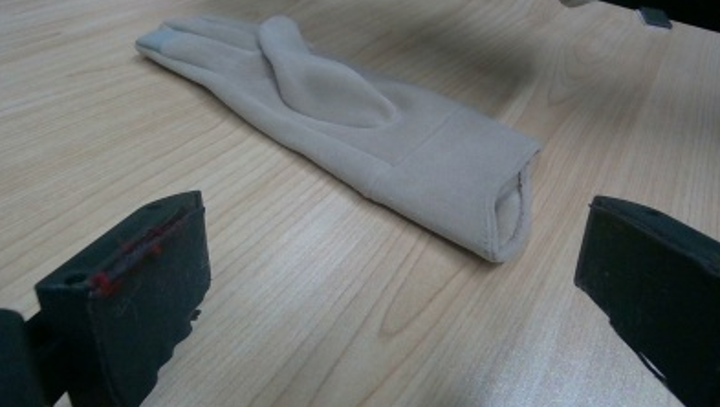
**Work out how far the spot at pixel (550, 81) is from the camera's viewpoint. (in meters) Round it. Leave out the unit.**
0.26

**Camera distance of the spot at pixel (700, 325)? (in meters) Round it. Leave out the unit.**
0.06

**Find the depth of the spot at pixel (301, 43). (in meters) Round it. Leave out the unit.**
0.24

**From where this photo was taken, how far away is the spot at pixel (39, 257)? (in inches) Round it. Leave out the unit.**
5

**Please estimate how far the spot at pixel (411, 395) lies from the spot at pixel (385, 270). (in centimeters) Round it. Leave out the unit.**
4

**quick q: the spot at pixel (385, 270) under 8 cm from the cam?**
Nope.

